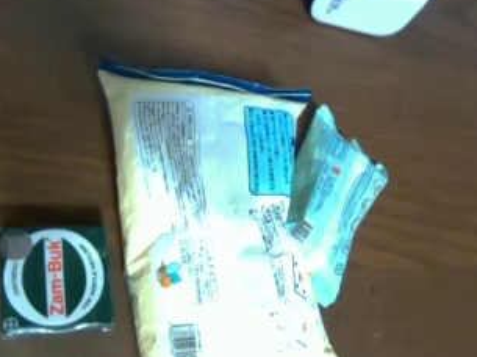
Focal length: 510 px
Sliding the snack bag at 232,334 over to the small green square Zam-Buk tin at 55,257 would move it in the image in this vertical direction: up.
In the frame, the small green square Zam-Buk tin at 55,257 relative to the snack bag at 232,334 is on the left.
